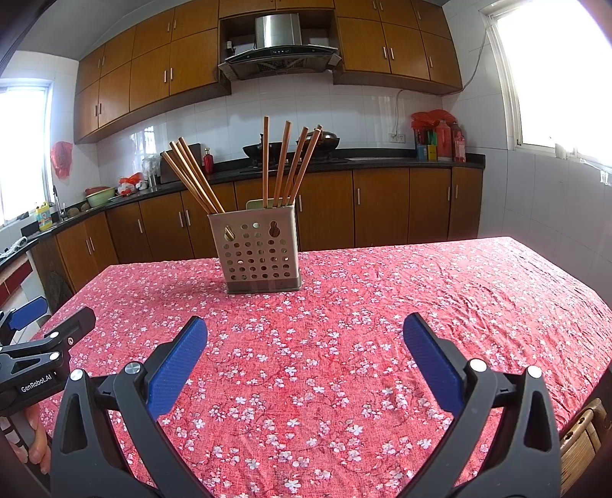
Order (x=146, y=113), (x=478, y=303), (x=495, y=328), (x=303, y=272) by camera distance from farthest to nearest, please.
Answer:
(x=146, y=113), (x=303, y=272), (x=478, y=303), (x=495, y=328)

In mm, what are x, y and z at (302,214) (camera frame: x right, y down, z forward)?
(-17, -220, 1510)

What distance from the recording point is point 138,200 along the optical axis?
1364 millimetres

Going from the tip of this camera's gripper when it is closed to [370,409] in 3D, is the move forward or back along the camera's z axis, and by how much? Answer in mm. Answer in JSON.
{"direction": "forward", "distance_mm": 50}

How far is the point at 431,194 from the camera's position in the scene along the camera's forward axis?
4.963ft

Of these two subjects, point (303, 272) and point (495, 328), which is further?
point (303, 272)

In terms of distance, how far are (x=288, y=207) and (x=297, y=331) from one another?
0.170m

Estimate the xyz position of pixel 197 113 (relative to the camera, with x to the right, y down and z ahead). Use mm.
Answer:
(-952, -1186, 1675)

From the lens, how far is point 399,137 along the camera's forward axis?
187.1 cm

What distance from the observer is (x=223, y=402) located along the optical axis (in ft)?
0.632

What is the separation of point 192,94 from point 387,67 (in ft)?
4.946

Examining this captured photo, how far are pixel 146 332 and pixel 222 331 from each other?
0.434 feet

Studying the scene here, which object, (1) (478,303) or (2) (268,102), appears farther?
(2) (268,102)

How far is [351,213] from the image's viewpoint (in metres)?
1.533

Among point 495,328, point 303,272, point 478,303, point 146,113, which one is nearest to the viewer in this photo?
point 495,328

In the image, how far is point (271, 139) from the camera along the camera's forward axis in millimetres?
1823

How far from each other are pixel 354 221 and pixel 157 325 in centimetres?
140.2

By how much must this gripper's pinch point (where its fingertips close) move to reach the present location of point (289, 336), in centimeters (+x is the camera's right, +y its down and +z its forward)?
(-2.1, 7.5, 15.7)

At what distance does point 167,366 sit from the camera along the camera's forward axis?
0.069 m

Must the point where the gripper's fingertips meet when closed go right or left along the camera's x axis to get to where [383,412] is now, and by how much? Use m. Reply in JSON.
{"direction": "right", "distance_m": 0.072}

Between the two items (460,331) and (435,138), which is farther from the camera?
(435,138)

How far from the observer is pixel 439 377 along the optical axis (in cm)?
6.9

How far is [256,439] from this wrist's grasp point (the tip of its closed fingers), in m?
0.142

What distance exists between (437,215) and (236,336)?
172.8 cm

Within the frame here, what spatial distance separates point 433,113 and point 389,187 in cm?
102.5

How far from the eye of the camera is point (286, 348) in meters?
0.268

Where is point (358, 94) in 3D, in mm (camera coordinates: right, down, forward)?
(469, -1353, 1716)
